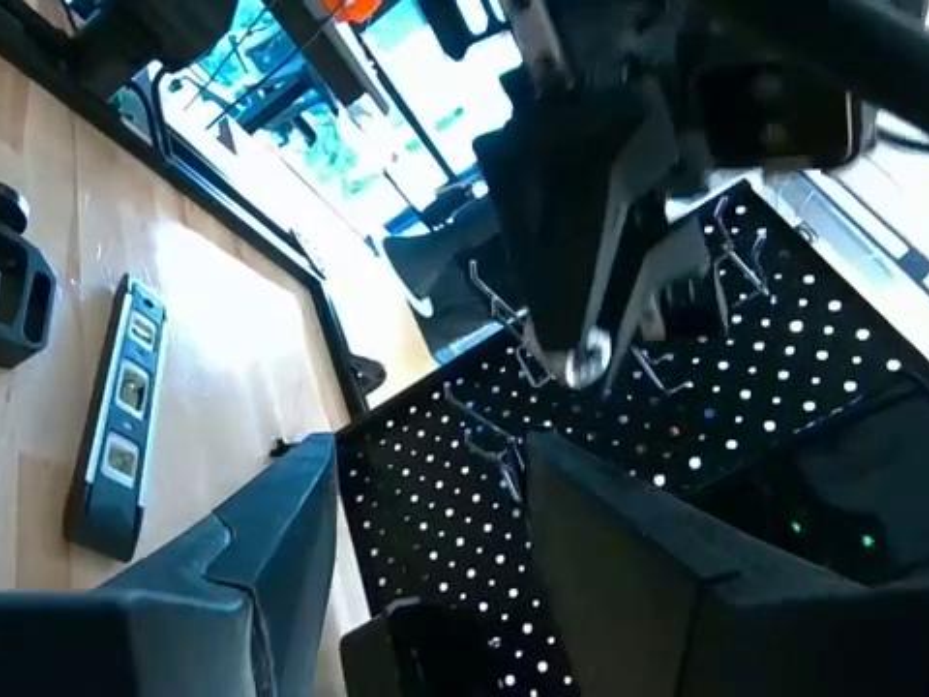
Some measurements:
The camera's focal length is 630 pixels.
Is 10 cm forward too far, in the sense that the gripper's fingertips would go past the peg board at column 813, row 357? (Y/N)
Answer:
N
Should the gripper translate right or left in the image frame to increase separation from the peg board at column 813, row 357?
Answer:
Left
